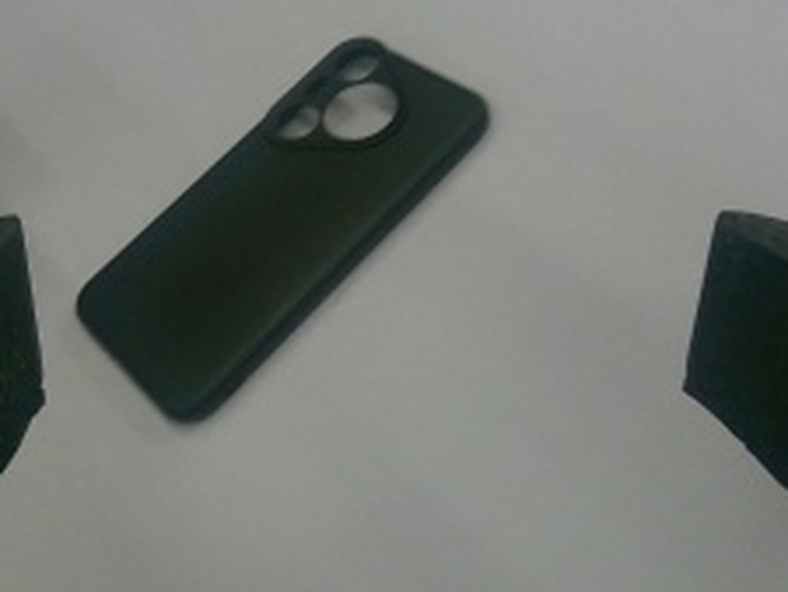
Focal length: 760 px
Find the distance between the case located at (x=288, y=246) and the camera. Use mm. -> Estimated at 274mm.
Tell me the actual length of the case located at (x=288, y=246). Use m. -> Best guess, 0.161m.
